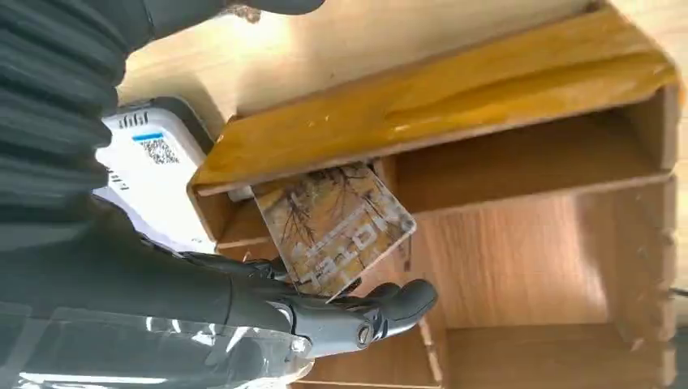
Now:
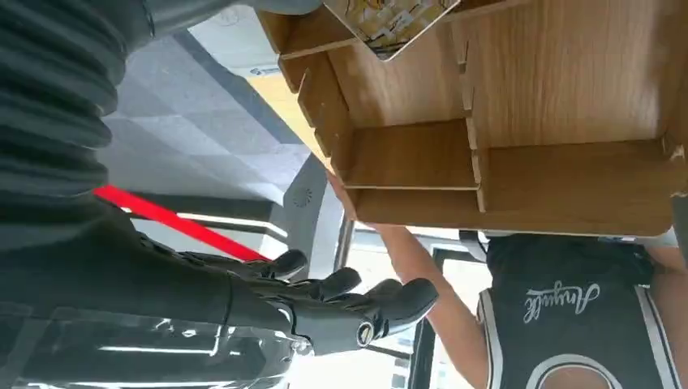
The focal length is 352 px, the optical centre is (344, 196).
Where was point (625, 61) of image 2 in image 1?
[562, 251]
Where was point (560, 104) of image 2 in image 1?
[510, 287]
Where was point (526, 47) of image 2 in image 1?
[468, 235]
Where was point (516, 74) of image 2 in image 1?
[463, 260]
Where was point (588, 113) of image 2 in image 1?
[540, 297]
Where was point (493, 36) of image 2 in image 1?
[436, 226]
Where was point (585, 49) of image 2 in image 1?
[524, 239]
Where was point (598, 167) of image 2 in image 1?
[563, 355]
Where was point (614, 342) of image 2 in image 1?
out of view
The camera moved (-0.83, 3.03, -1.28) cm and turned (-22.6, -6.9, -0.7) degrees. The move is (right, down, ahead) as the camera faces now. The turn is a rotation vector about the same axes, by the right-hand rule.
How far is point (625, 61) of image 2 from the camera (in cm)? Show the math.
In image 1: (562, 251)
Lens distortion: small
Corrected for the turn = (562, 251) rotated by (22.6, 6.9, 0.7) degrees = (630, 112)
Disparity in y = 112 - 61 = 51 px
Pixels from centre = 112 - 196 = -84 px
Depth = (focal length * move down - pixels from centre * move ahead) / disparity = (352 * 3.03 - (-84) * (-1.28)) / 51 = (1066.56 - 107.52) / 51 = 959.04 / 51 = 18.8 cm
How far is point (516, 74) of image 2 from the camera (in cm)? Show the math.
In image 1: (463, 260)
Lens distortion: small
Corrected for the turn = (463, 260) rotated by (22.6, 6.9, 0.7) degrees = (514, 121)
Disparity in y = 121 - 74 = 47 px
Pixels from centre = 121 - 196 = -75 px
Depth = (focal length * move down - pixels from centre * move ahead) / disparity = (352 * 3.03 - (-75) * (-1.28)) / 47 = (1066.56 - 96) / 47 = 970.56 / 47 = 20.7 cm
